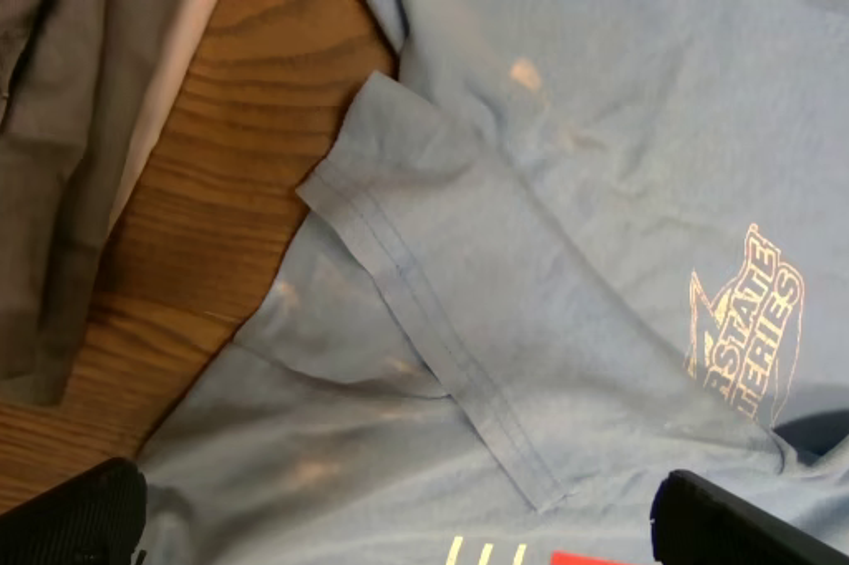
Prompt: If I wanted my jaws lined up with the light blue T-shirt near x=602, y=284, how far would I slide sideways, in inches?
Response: 3.2 inches to the right.

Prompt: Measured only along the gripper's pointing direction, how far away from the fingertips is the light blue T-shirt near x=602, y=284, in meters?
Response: Something like 0.128 meters.

